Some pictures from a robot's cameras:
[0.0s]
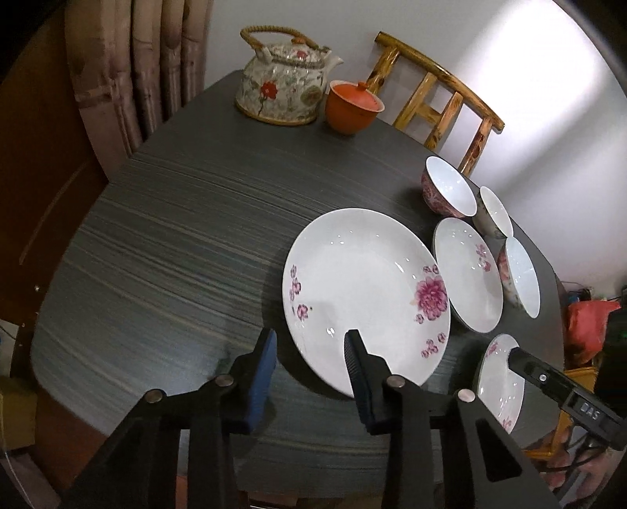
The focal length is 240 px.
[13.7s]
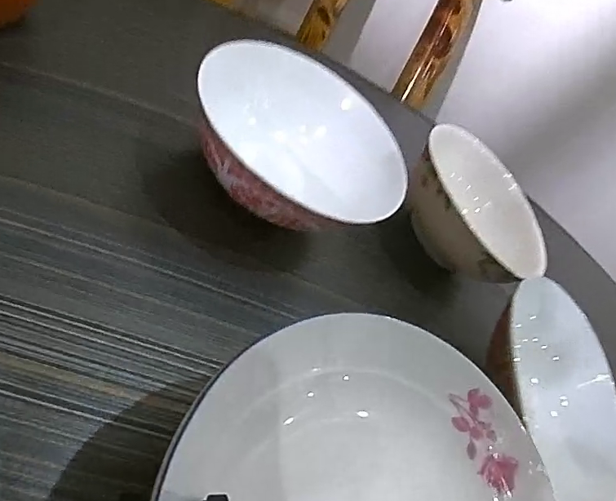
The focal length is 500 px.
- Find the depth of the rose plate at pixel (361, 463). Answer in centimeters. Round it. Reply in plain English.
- 16 centimeters or so.
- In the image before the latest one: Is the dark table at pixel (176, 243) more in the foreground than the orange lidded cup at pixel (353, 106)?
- yes
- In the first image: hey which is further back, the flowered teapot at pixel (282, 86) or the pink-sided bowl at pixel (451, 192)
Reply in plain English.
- That's the pink-sided bowl.
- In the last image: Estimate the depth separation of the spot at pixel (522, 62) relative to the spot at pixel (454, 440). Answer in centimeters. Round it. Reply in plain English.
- About 40 centimeters.
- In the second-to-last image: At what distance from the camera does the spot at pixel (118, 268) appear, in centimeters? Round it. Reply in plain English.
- Roughly 17 centimeters from the viewpoint.
